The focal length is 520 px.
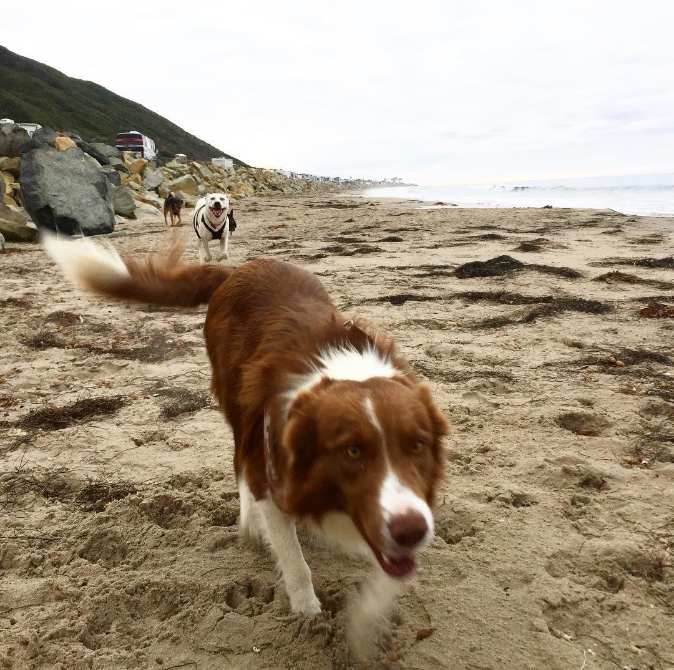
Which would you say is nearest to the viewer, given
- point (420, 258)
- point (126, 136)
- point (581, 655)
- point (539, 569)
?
point (581, 655)

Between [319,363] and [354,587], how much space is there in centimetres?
107

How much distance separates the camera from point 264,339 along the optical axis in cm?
248

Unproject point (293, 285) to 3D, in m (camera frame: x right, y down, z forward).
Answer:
(-0.24, -0.27, 2.84)

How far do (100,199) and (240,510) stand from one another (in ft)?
41.4

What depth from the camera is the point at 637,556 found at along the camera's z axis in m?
2.35

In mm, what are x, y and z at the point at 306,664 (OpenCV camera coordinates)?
(-120, 1284, 2016)

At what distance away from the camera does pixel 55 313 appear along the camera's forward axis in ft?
19.9

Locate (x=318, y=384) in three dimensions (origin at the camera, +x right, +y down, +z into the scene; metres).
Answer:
(-0.07, 0.20, 2.04)

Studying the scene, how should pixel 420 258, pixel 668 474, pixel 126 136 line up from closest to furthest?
pixel 668 474
pixel 420 258
pixel 126 136

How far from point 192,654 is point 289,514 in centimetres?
65

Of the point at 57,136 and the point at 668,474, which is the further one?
the point at 57,136

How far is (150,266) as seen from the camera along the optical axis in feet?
10.9

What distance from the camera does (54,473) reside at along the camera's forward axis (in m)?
3.09

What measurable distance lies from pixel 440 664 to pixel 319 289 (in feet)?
6.04

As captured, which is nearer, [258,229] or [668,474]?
[668,474]

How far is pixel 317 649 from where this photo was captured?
6.82 feet

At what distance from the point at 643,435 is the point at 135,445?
3.26 m

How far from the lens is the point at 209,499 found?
2957mm

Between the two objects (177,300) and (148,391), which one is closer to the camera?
(177,300)

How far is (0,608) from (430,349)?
3.67 meters

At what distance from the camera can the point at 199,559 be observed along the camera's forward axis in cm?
255

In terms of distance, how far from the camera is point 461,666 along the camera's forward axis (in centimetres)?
195
